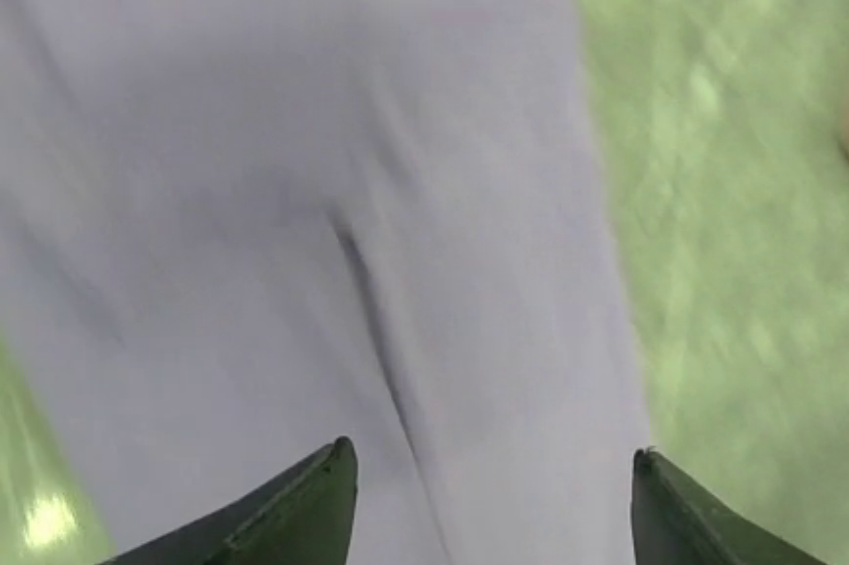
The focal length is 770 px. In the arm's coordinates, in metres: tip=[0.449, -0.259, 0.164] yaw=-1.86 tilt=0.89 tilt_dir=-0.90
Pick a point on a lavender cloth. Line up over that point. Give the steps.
Lavender cloth: pixel (253, 161)
Spot straight below the gripper: (256, 353)
Gap right in the picture ≈ 0.001 m
Gap up in the picture ≈ 0.066 m
Picture right, in the arm's axes = (cos(yaw), sin(yaw)) = (cos(-1.86), sin(-1.86)) = (-0.285, -0.958)
Picture up, in the arm's axes = (-sin(yaw), cos(yaw)) = (0.958, -0.285)
Move = gap right × picture right + gap up × picture up = 0.001 × (-0.285, -0.958) + 0.066 × (0.958, -0.285) = (0.063, -0.020) m
New position = tip + move = (0.449, -0.259) + (0.063, -0.020) = (0.512, -0.279) m
Length of the move = √(0.063² + (-0.020)²) = 0.066 m
Lined up before the move (within 0.02 m)? 0.066 ≥ 0.02, so no
